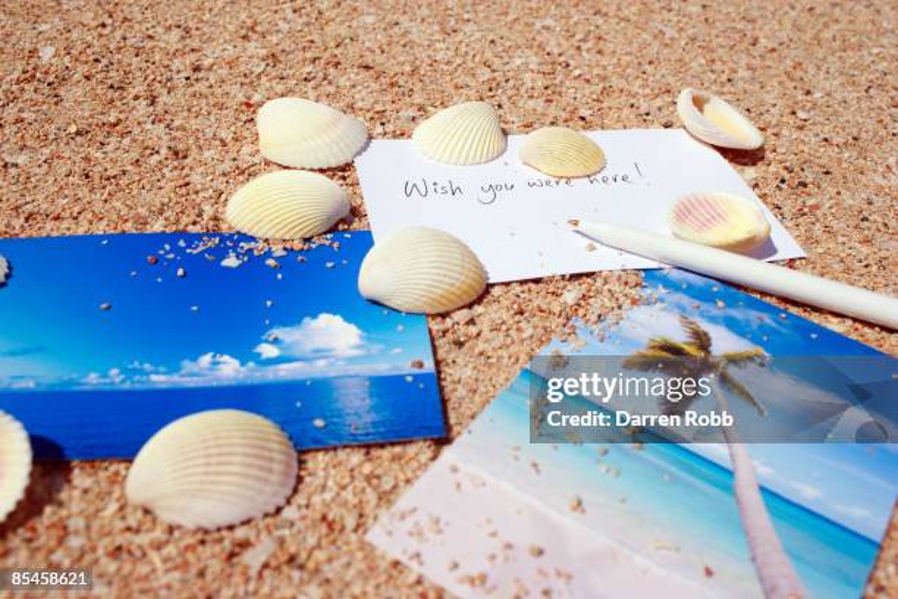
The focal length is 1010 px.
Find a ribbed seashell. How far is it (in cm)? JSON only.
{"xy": [213, 470], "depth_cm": 27.6}
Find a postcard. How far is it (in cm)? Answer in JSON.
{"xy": [545, 204], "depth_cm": 37.6}
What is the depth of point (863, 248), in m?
0.375
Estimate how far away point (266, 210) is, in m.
0.347
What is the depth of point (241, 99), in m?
0.412
